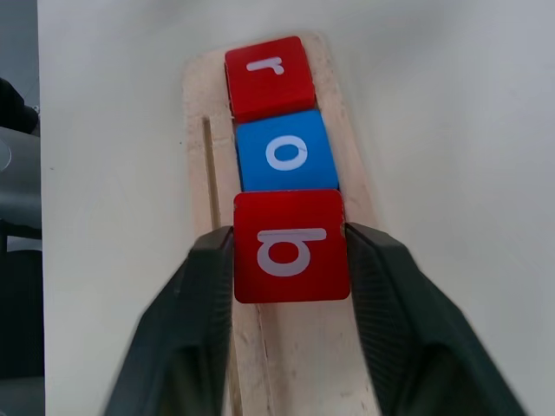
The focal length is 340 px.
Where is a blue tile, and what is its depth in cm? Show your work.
Pixel: (284, 151)
Opposite edges: (240, 161), (330, 148)
Span in the image = √((330 - 240)² + (161 - 148)²) = 91 px
Actual span ≈ 3.1 cm
Depth = focal length × actual span / span in the image = 340 × 3.1 / 91 = 11.6 cm
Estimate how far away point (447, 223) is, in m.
0.12
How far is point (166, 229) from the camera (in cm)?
14.0
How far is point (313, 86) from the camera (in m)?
0.12
